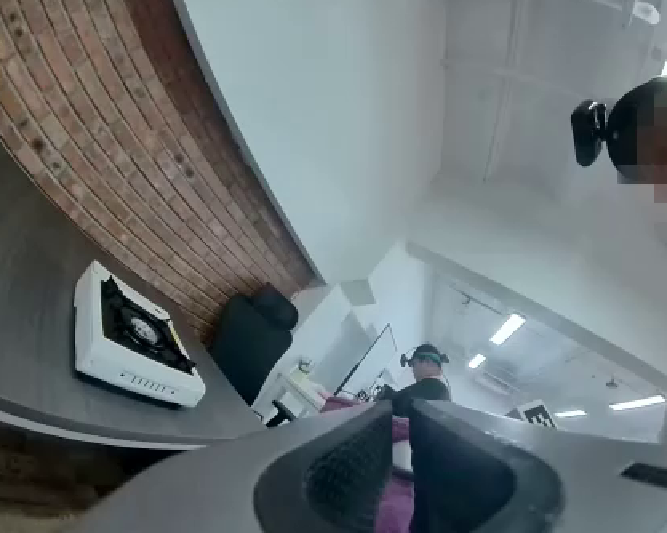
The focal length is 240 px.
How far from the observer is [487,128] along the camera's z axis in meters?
1.649

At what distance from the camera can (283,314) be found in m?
1.508

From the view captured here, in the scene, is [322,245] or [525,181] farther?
[525,181]

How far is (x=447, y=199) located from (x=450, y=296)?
2.215 m

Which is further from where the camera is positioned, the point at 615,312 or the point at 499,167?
the point at 499,167

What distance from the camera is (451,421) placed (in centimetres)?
7.2

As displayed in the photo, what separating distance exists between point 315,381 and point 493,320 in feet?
10.019

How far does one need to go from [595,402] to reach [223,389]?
5.951 metres

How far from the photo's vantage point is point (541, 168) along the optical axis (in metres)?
1.536

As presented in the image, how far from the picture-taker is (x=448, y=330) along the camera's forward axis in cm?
463.5

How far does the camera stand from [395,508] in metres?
0.111

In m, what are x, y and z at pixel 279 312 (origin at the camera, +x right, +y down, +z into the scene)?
(-0.335, 0.277, 1.485)

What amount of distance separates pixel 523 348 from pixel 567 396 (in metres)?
1.896

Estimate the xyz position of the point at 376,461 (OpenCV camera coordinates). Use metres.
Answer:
(0.015, 0.085, 0.086)

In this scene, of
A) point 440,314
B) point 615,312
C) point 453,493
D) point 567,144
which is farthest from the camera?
point 440,314

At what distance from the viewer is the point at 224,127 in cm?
96.3

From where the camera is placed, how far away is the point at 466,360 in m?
4.887

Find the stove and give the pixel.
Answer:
(133, 338)
